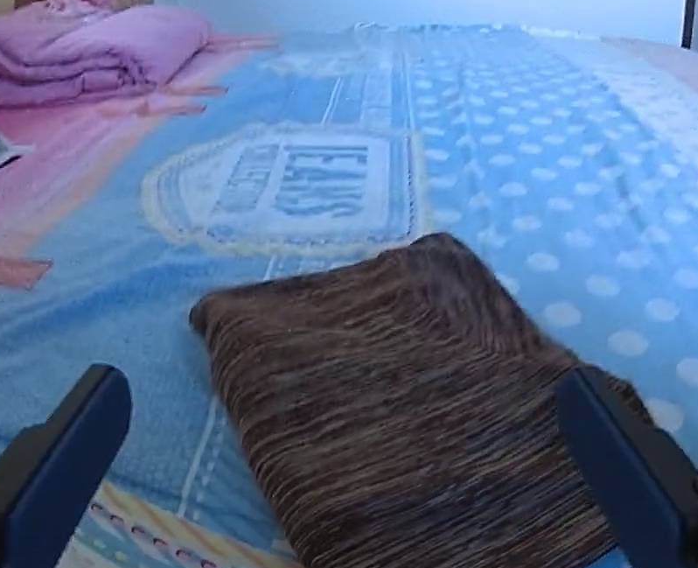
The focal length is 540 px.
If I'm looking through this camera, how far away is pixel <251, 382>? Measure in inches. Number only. 11.0
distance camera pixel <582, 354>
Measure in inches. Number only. 13.5
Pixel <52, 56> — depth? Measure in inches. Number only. 34.3
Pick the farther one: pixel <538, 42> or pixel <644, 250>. pixel <538, 42>
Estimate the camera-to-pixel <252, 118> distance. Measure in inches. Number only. 29.4
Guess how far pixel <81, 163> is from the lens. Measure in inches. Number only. 24.8
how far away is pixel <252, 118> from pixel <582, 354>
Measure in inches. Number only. 22.9
